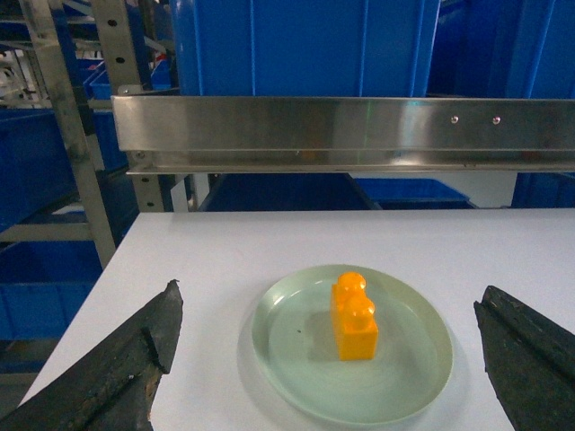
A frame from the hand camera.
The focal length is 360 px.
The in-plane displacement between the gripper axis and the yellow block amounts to 4.1 cm right and 14.8 cm down.
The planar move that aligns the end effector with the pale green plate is 1.3 cm left and 19.5 cm down.
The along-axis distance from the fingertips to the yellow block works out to 14.3 cm.
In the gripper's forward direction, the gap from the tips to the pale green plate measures 14.3 cm.
